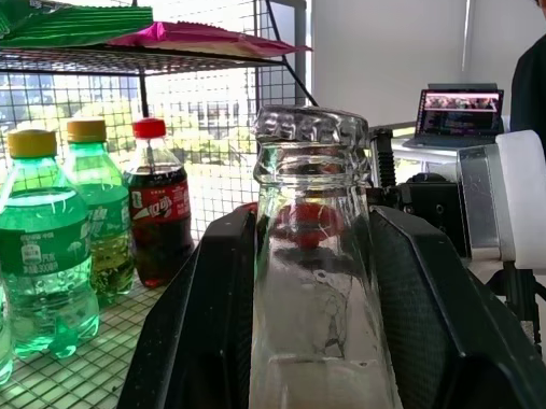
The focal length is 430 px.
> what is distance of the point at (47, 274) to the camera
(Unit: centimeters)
28.3
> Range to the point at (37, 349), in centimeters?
29.9
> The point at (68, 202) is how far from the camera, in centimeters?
29.4
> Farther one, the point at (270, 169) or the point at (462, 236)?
point at (462, 236)
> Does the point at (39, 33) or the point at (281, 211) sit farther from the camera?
point at (39, 33)
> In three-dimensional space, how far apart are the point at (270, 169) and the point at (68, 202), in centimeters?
24.0
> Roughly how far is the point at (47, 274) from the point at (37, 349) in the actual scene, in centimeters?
5.9
